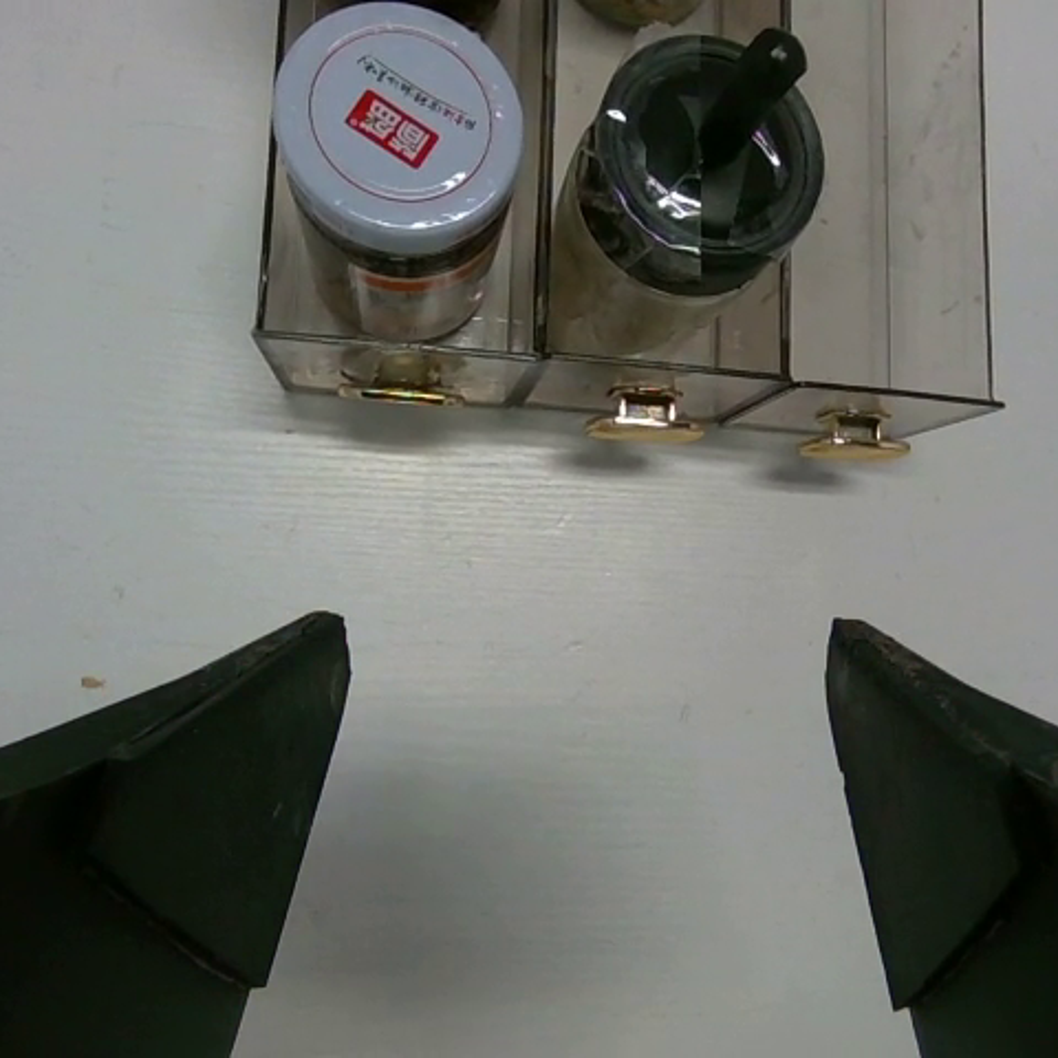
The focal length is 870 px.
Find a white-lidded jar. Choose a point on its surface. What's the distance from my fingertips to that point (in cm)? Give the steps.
Where the fingertips would meet: pixel (582, 635), depth ≈ 14.9 cm
White-lidded jar: pixel (397, 111), depth ≈ 21.3 cm
Ahead = object depth - fingertip depth = 21.3 - 14.9 = 6.4 cm
Right of the fingertips ≈ -4.8 cm
Down from the fingertips ≈ -12.2 cm
Straight-line distance = √(ahead² + right² + down²) = √(6.4² + (-4.8)² + (-12.2)²) = 14.6 cm
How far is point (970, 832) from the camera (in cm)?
8.8
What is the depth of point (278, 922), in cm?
12.1
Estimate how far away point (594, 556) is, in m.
0.319
